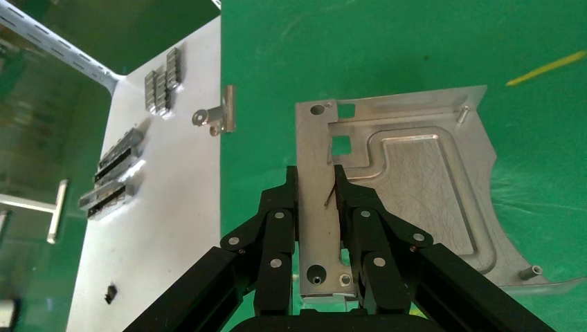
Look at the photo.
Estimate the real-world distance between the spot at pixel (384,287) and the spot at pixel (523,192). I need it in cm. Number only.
19.5
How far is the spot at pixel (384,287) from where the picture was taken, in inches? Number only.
3.4
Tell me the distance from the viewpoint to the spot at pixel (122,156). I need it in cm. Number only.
44.0
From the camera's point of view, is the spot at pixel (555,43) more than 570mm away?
No
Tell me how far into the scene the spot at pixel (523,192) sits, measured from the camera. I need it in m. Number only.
0.219
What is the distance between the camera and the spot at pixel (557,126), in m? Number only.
0.225
